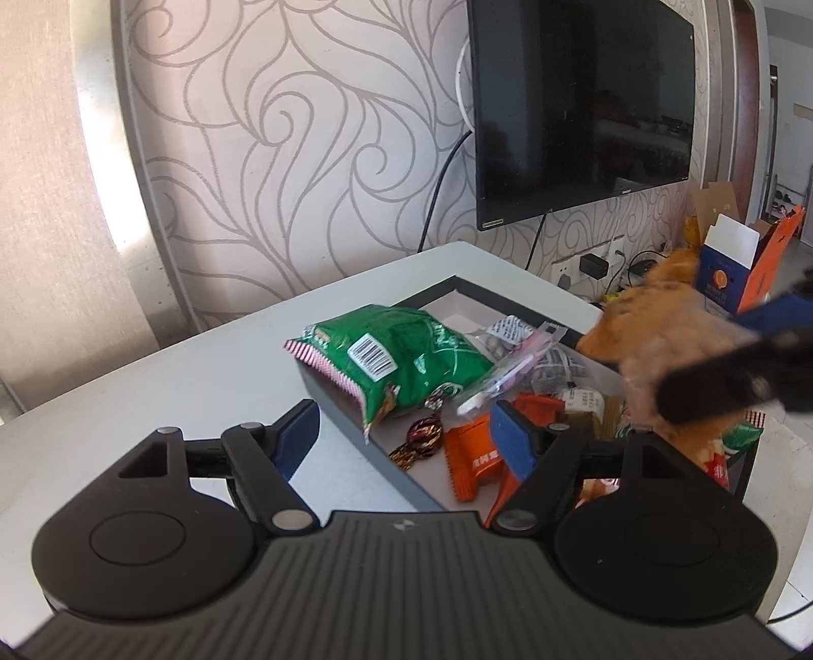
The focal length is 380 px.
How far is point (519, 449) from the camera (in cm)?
10.9
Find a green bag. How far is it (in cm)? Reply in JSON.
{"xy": [391, 358], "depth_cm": 21.9}
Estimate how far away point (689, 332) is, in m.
0.095
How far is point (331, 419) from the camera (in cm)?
27.3
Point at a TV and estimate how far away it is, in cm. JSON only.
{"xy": [585, 88], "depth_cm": 54.8}
